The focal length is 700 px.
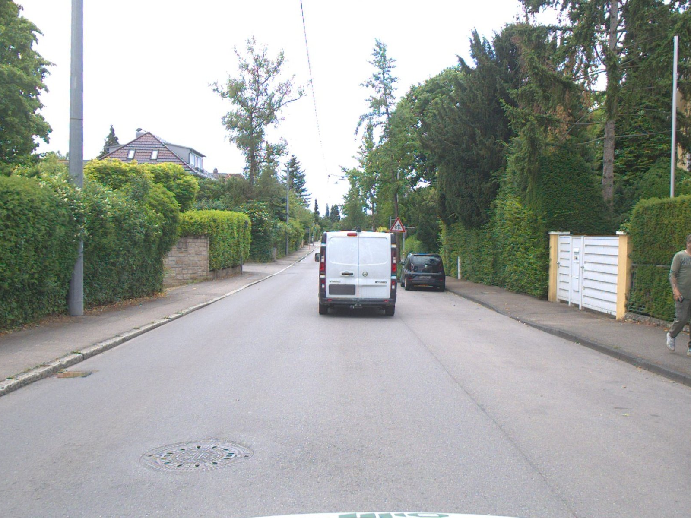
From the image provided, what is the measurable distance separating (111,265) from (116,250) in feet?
1.22

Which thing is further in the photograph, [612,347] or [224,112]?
[224,112]

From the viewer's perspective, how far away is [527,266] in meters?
22.8

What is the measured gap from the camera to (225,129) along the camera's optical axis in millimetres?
52747

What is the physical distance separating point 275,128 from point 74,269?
46.4 m

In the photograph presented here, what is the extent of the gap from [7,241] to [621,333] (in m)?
10.6

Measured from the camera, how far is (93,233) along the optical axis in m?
14.9

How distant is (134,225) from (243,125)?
37.7m

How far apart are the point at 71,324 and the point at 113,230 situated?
3312mm

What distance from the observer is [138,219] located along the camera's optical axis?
57.9 feet

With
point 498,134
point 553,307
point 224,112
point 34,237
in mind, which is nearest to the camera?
point 34,237

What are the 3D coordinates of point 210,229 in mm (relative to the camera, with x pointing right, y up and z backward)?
(-5898, 1224, -30458)

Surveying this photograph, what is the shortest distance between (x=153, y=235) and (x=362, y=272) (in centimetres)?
649

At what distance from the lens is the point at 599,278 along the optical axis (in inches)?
697

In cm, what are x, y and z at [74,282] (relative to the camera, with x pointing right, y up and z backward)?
(-556, -46, -1444)

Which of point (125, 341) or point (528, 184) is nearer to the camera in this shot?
point (125, 341)

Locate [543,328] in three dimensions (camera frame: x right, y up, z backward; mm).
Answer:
(4181, -1407, -14669)

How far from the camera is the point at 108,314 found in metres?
15.3

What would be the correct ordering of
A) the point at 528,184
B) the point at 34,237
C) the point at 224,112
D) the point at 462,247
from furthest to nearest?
the point at 224,112 → the point at 462,247 → the point at 528,184 → the point at 34,237

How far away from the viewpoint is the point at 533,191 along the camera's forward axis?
21.9 meters

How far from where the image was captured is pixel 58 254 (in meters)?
13.1

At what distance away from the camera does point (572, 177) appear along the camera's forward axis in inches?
815

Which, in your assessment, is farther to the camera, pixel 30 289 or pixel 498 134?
pixel 498 134
